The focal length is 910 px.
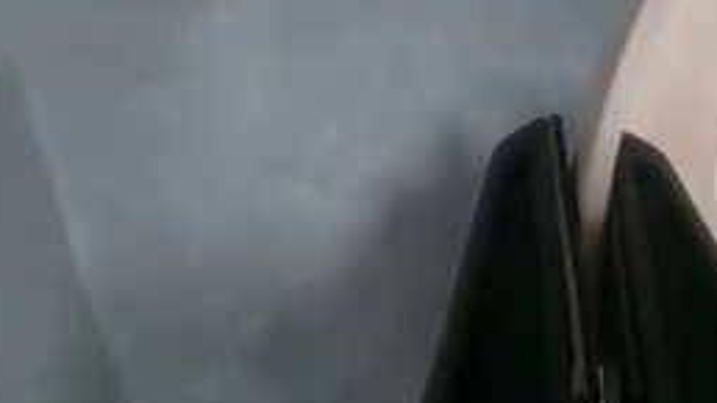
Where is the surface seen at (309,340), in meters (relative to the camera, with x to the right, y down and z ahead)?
(-0.036, 0.112, 0.747)

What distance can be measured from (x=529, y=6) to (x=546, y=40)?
0.029 meters

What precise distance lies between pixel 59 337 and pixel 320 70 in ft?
0.888

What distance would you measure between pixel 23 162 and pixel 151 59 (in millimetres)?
117

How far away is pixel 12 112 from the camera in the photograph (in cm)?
70.6

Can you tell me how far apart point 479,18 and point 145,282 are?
0.331m

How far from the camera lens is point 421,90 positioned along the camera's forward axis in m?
0.706

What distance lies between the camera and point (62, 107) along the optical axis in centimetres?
72.6

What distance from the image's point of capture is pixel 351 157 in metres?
0.718

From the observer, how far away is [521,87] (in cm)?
70.1

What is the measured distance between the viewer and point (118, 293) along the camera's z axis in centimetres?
74.7

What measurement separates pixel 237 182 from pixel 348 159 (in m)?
0.087

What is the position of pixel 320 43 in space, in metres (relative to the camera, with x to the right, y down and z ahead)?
(-0.025, -0.121, 0.706)

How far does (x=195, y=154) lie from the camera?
72.4cm

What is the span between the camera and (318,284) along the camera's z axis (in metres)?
0.738

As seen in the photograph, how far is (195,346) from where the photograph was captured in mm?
753

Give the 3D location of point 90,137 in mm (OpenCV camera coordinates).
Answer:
(-197, -48, 727)
